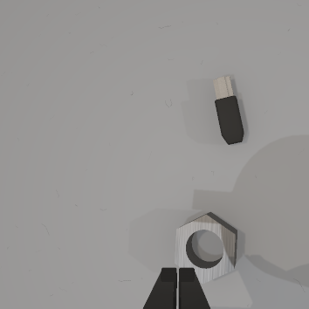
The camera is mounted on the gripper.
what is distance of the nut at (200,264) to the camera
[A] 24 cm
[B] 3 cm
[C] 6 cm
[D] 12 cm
A
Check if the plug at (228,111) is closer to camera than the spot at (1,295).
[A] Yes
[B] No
A
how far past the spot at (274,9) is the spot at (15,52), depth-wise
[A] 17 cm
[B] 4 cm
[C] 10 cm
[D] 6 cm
D
